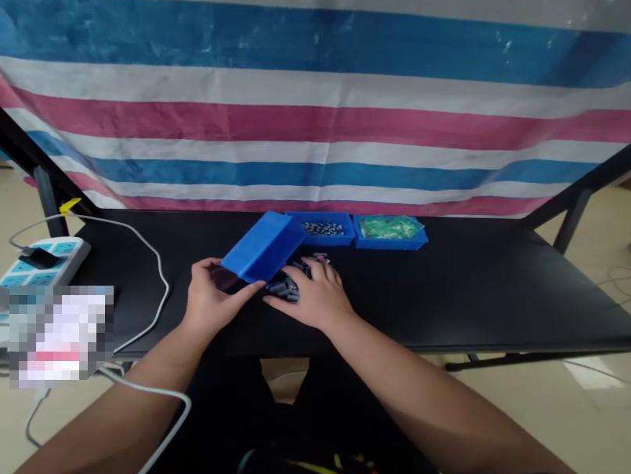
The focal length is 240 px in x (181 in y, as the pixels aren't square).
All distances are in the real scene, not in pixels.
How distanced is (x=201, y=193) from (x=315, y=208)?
0.872 feet

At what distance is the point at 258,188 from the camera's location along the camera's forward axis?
0.525m

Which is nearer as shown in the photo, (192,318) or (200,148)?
(192,318)

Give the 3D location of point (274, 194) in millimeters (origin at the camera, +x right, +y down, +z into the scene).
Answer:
(-94, -130, 545)

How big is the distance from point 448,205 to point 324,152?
1.349 ft

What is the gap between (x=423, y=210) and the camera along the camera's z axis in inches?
26.77

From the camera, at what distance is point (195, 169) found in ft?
1.526

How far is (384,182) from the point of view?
54.3 cm

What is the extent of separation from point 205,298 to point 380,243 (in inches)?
13.94

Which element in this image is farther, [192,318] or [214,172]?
[214,172]

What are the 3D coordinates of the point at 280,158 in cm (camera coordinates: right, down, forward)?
(-6.6, -19.7, 44.8)

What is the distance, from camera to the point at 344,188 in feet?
1.822

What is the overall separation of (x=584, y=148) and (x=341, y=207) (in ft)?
1.670

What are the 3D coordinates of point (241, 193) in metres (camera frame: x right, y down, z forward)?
(-0.167, -0.128, 0.533)

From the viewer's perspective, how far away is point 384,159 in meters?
0.483

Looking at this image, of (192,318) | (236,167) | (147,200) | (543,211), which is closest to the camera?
(192,318)

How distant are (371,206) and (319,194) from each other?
153mm

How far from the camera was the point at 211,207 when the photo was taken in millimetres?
572

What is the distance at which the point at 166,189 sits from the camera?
0.506 meters

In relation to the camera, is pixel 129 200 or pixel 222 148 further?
pixel 129 200

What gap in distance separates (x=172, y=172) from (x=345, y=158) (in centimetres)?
34.7

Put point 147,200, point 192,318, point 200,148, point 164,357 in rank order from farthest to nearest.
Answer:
point 147,200 → point 200,148 → point 192,318 → point 164,357

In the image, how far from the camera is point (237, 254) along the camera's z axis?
36.8 cm
